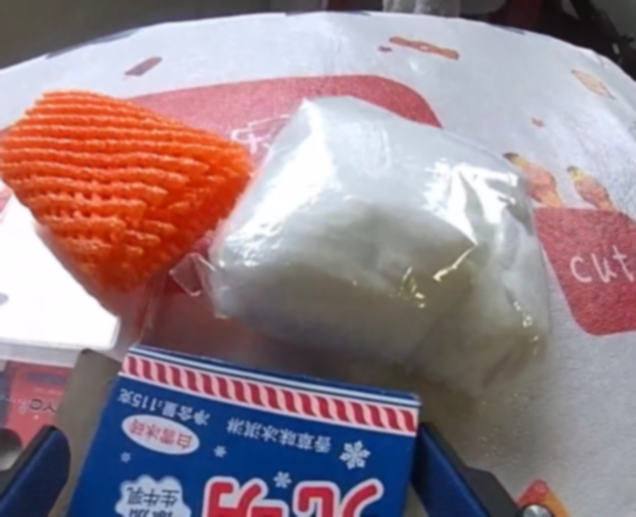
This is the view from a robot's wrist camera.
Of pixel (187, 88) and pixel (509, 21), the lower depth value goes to pixel (187, 88).
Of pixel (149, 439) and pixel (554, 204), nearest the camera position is pixel (149, 439).
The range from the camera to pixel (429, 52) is 322 mm.
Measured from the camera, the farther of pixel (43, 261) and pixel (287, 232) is pixel (43, 261).
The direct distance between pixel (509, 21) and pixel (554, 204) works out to 940 mm.
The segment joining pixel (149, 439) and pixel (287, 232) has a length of 65 mm.
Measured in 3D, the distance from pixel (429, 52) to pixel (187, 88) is 202 mm.
